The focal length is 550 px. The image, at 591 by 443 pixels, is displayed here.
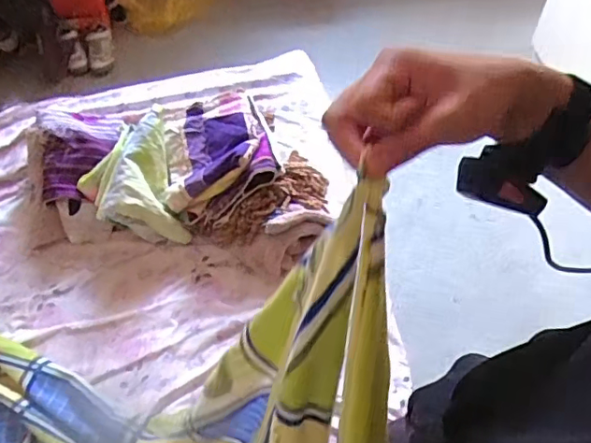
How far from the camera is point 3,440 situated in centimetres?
86.2

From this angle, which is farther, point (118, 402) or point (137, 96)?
point (137, 96)

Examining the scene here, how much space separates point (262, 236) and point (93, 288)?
0.329m

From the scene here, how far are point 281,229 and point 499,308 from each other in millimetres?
722

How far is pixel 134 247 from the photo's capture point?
1.054 m

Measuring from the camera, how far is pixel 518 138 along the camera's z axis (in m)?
0.391

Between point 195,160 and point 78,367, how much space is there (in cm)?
41.9

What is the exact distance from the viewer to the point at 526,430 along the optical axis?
356 mm

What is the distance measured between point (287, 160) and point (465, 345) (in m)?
0.693

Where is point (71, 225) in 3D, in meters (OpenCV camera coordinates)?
(-0.420, 0.008, 1.025)

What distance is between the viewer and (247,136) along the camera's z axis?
3.365 ft

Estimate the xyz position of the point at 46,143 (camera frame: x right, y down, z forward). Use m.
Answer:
(-0.464, -0.145, 1.018)

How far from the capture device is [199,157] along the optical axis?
3.373 feet

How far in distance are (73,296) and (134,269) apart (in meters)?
0.117

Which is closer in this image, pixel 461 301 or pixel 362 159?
pixel 362 159

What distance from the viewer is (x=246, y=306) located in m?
0.982

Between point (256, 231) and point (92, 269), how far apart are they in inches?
12.95

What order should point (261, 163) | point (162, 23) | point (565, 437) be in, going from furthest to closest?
point (162, 23) > point (261, 163) > point (565, 437)

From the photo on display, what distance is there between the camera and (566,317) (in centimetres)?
135.5

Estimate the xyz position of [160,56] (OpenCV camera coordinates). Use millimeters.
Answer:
(-500, -611, 2024)

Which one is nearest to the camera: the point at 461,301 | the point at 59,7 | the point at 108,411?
the point at 108,411

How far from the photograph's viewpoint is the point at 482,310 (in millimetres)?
1355
